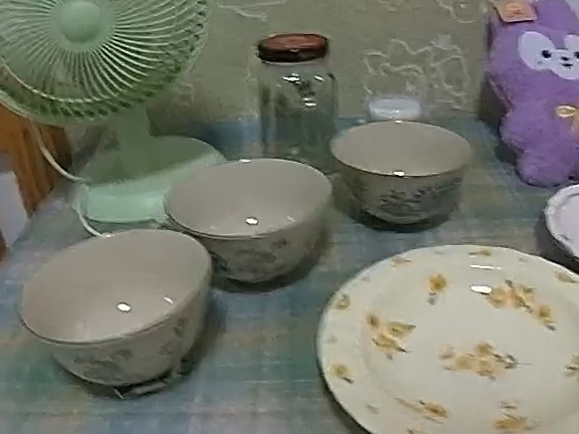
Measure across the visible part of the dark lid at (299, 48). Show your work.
Actual size ≈ 6.8 cm
Opposite edges: (256, 48), (328, 48)
Apparent size = 328 - 256 = 72 px
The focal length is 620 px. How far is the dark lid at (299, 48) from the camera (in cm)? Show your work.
Distance = focal length × actual size / apparent size = 620 × 6.8 / 72 = 58.6 cm
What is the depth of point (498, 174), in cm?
61.3
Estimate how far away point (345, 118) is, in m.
0.72
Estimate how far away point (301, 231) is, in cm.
42.3
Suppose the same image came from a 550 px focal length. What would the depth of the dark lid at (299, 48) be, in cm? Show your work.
Distance = focal length × actual size / apparent size = 550 × 6.8 / 72 = 51.9 cm
